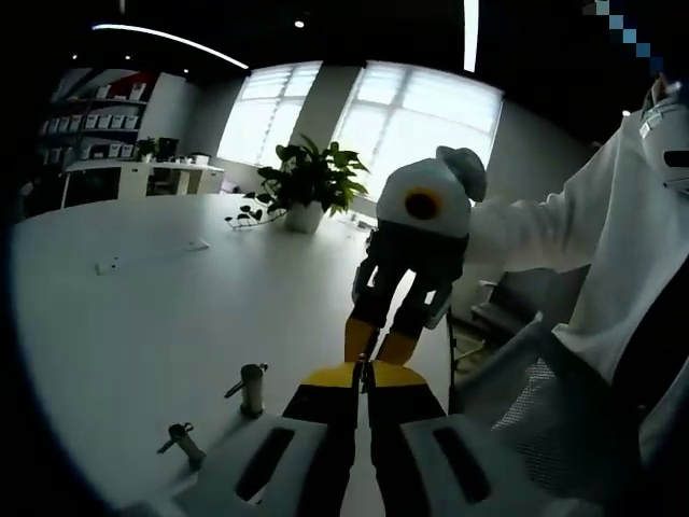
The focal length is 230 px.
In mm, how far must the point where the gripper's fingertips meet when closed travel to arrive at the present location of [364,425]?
146

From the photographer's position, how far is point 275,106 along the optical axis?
107.42 inches

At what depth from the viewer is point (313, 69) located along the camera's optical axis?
7.960ft

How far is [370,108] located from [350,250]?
2.307 m

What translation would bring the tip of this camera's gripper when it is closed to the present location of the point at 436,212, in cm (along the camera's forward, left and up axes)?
(3.8, -5.2, 9.5)

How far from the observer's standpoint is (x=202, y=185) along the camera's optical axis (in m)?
2.472

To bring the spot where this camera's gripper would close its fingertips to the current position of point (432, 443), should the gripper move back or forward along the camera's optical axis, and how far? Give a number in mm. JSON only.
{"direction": "back", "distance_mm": 67}

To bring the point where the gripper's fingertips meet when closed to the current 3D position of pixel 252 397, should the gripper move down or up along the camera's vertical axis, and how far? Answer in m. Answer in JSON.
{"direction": "down", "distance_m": 0.059}

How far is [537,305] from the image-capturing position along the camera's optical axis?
1535 mm

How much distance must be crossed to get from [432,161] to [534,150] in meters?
2.608

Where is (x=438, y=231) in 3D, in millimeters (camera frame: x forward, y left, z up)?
(165, -61, 25)

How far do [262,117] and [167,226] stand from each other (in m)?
3.388

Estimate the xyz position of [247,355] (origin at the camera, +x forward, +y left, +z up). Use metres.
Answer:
(0.240, 0.137, -0.114)

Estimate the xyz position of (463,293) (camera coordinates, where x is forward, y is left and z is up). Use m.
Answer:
(2.246, -1.124, -0.324)

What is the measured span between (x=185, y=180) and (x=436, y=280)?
12.404 feet

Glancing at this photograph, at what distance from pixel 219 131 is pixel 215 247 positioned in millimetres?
4280

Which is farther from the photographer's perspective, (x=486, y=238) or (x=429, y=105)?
(x=429, y=105)

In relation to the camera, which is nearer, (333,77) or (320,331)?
(320,331)

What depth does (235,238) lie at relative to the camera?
0.563 m

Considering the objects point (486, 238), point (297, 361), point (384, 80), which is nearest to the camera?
point (486, 238)

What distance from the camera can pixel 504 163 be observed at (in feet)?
6.002

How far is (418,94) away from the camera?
204.1 centimetres

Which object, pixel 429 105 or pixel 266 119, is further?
pixel 266 119

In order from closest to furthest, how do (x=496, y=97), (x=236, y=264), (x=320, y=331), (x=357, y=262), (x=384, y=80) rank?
1. (x=320, y=331)
2. (x=236, y=264)
3. (x=357, y=262)
4. (x=496, y=97)
5. (x=384, y=80)

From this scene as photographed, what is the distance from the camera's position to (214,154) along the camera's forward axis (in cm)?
326.6

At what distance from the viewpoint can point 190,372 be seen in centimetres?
17.7

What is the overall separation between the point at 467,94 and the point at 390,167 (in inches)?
52.98
